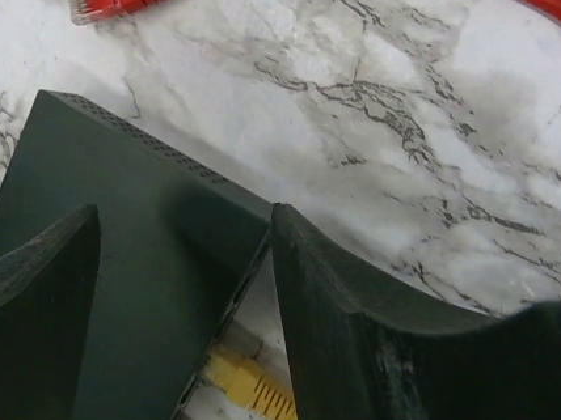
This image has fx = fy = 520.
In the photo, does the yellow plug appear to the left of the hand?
nope
